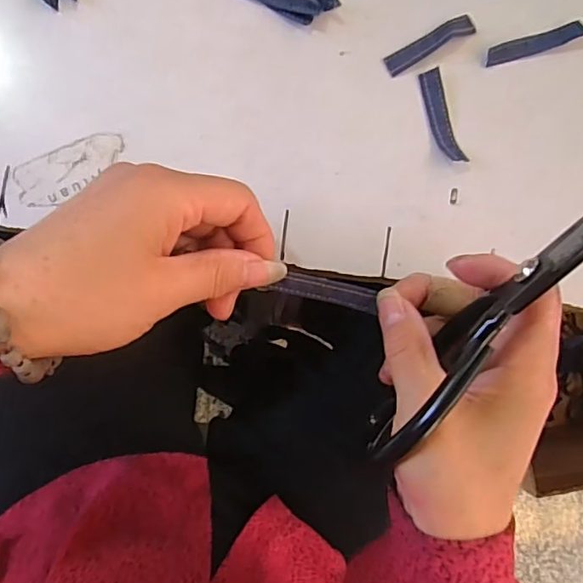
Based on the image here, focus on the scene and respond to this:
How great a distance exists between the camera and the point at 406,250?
0.299 m

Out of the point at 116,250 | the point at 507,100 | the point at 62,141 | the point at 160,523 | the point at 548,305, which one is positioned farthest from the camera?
the point at 160,523

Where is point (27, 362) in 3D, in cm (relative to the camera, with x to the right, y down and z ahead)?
(-9.5, 2.5, 19.2)

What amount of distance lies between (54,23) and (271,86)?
11.6 centimetres

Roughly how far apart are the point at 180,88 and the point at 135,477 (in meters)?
0.304

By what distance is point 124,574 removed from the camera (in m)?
0.360

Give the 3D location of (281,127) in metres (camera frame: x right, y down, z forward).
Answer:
(-0.006, -0.088, 0.292)

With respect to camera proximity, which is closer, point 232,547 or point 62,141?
point 62,141

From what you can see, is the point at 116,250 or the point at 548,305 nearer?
the point at 116,250

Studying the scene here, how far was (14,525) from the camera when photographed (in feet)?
1.329

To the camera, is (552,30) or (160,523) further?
(160,523)

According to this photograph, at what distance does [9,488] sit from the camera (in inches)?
19.58

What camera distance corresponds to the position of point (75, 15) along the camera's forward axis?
0.278 meters

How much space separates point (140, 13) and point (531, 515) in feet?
3.912

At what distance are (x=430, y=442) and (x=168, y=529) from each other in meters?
0.254

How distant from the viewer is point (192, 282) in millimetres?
224

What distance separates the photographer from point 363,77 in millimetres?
298

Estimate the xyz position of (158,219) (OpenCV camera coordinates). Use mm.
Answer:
(-51, -28, 206)

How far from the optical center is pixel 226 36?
0.289m

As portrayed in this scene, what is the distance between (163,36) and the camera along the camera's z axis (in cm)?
28.4

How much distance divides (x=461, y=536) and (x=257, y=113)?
8.85 inches

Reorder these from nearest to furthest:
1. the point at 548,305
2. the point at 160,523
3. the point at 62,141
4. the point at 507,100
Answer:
the point at 548,305
the point at 62,141
the point at 507,100
the point at 160,523
